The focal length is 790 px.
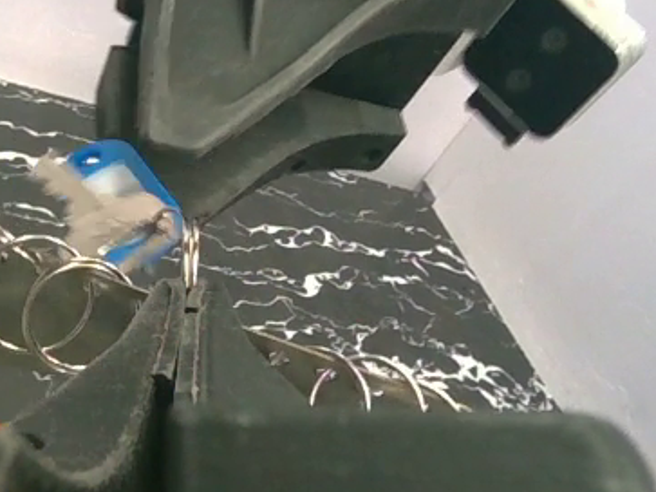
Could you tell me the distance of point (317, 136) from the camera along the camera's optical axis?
0.748ft

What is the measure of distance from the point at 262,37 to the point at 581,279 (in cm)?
63.3

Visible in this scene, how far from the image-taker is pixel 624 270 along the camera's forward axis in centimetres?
73.2

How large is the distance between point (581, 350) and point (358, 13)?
0.618m

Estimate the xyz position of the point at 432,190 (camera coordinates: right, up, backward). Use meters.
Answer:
(0.118, 0.065, -0.924)

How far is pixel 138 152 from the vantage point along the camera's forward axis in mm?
166

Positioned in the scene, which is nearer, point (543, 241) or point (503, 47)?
point (503, 47)

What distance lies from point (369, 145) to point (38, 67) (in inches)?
18.73

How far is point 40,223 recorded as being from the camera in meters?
0.507

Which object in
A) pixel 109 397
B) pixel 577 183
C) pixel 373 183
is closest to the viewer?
pixel 109 397

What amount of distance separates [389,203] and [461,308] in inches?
5.42

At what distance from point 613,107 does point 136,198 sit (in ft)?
2.247

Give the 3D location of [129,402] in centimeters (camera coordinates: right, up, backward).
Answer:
(-2.2, -1.7, -8.4)

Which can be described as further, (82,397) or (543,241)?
(543,241)

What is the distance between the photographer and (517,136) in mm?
272

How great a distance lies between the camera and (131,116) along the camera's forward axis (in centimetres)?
19.3

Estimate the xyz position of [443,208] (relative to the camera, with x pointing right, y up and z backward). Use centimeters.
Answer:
(12.6, 4.3, -90.1)

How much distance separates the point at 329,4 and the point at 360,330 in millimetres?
448

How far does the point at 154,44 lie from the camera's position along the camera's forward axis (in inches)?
6.29

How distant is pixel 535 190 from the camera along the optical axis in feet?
2.684

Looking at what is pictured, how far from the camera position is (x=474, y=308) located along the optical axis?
767 millimetres

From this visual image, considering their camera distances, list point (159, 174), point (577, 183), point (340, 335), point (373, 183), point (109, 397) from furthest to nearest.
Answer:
point (373, 183) > point (577, 183) > point (340, 335) > point (159, 174) > point (109, 397)

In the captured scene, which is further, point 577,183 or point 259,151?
point 577,183
